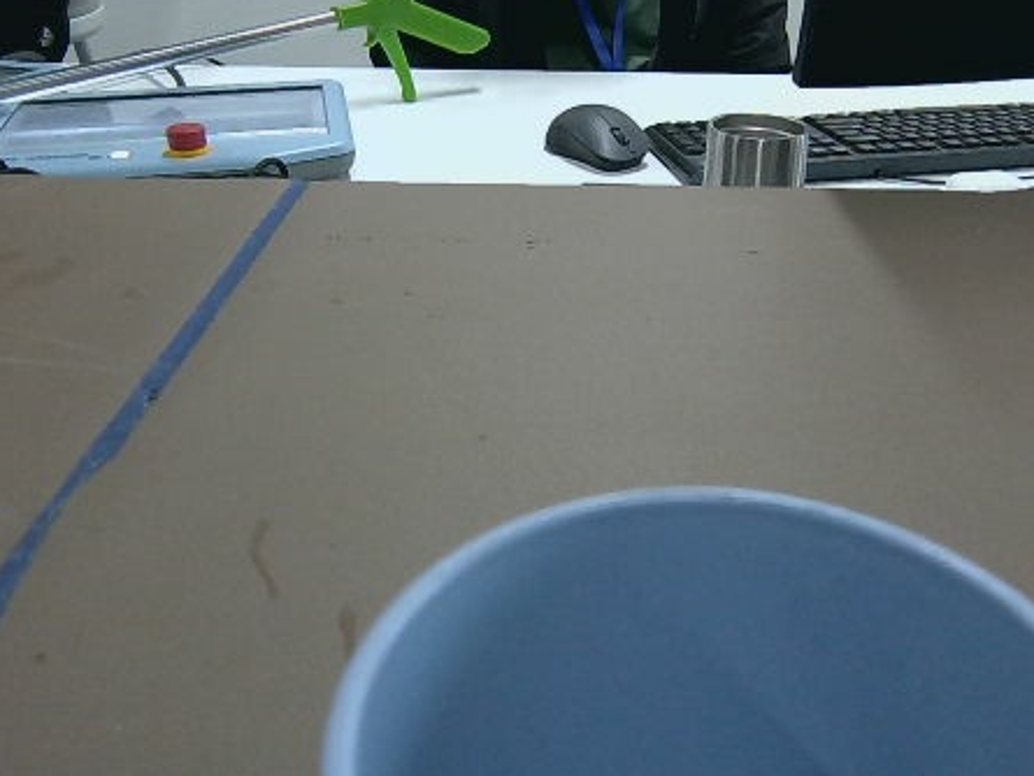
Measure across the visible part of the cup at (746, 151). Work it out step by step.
Actual size: about 5.4 cm
Edges: (707, 151), (805, 151)
Size in pixels = 805 - 707 = 98 px
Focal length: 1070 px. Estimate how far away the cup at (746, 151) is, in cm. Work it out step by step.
Distance = focal length * actual size / size in pixels = 1070 * 5.4 / 98 = 59.0 cm
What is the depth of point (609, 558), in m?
0.161
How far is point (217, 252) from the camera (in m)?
0.478
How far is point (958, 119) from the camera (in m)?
1.006
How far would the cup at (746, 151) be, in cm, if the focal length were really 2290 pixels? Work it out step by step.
Distance = focal length * actual size / size in pixels = 2290 * 5.4 / 98 = 126.2 cm
